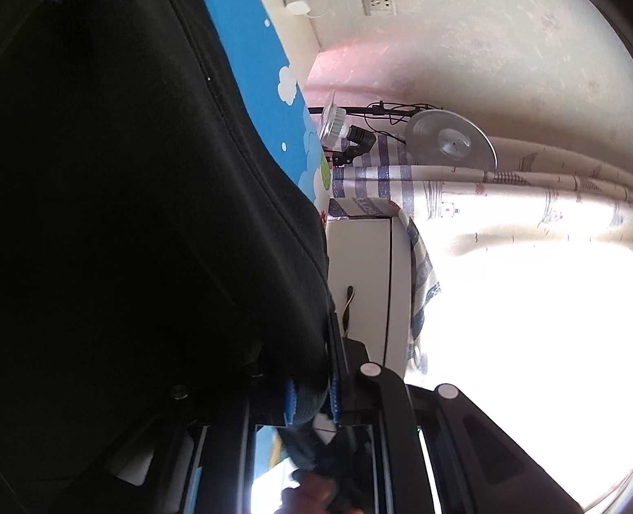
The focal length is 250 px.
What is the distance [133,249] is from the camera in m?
0.116

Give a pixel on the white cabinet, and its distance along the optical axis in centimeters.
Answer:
(366, 287), 48.1 centimeters

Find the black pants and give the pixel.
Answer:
(133, 221)

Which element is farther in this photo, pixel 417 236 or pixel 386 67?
pixel 386 67

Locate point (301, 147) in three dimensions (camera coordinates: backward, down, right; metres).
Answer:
(-0.412, -0.191, -0.026)

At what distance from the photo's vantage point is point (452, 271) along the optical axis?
61.6 cm

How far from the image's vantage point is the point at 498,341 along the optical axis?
1.789 ft

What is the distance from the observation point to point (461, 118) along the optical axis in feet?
1.576

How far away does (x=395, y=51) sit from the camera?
0.541 meters

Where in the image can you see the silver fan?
[450,142]

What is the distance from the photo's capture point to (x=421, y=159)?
67.8cm

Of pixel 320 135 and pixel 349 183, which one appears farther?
pixel 349 183

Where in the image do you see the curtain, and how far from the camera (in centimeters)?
(520, 197), 49.1 centimeters

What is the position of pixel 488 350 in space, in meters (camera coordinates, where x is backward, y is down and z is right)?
(-0.550, 0.258, 0.478)

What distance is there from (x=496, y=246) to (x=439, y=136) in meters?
0.358

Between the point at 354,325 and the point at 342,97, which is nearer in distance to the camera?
the point at 354,325

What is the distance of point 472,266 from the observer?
0.601m

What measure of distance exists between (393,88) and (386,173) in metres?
0.349

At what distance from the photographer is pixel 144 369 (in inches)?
4.68

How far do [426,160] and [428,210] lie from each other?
179 mm

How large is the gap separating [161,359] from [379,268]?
42.2 cm
